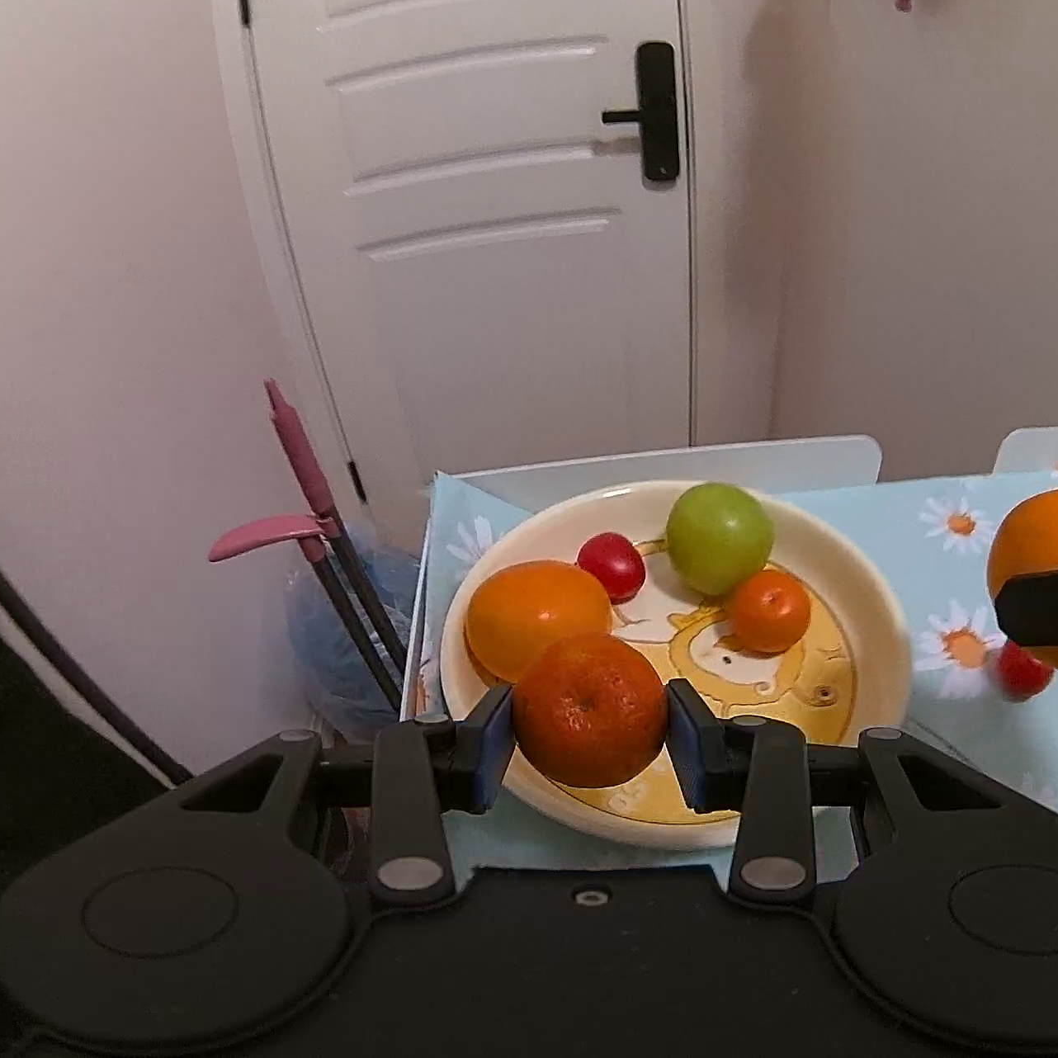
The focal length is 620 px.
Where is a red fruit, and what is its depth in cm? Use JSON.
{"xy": [606, 556], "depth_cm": 29.4}
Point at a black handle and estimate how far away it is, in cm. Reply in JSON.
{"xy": [657, 80], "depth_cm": 82.2}
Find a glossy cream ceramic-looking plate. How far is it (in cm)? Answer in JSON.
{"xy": [845, 679], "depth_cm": 25.5}
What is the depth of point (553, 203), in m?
0.980
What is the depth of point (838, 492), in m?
0.360
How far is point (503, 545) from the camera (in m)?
0.299
